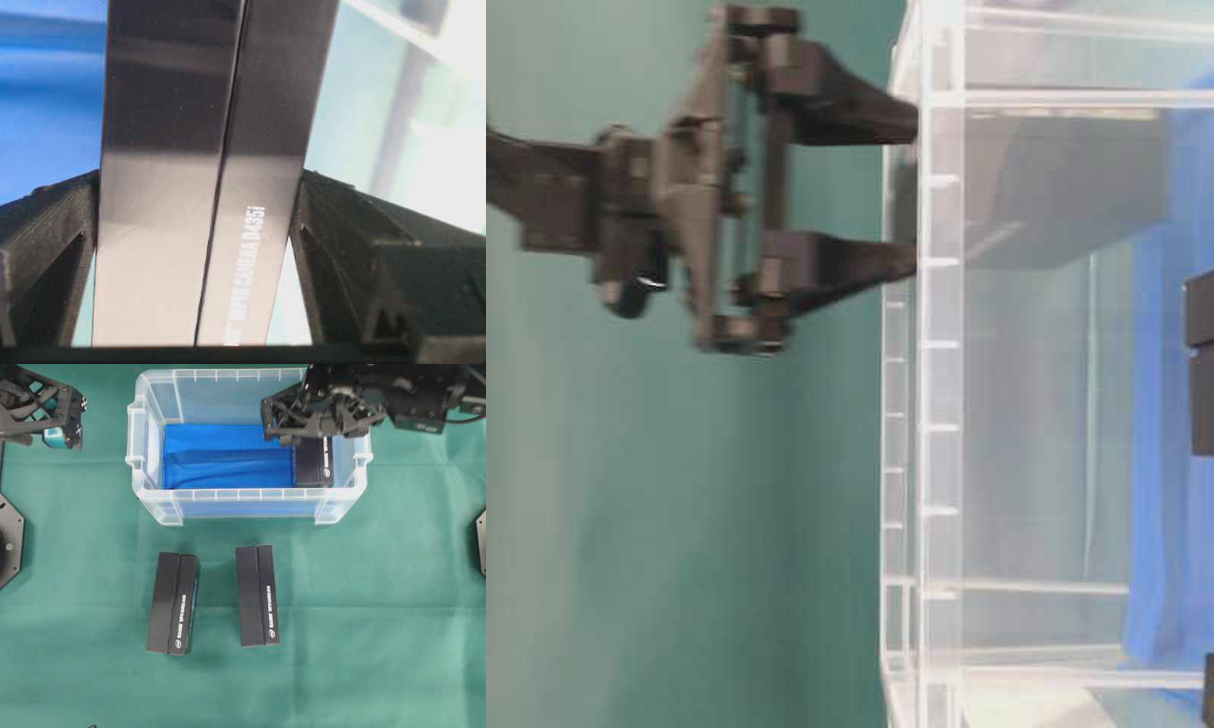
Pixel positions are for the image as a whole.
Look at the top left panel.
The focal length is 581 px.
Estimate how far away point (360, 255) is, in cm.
10.7
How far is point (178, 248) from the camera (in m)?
0.15
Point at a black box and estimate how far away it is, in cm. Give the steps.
Location: (218, 151)
Opposite edges: (103, 137), (307, 147)
Size in pixels = √((307 − 103)² + (147 − 137)²) = 204 px
Real size ≈ 4.7 cm
Depth = focal length × real size ÷ size in pixels = 581 × 4.7 ÷ 204 = 13.4 cm
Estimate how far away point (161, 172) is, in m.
0.14
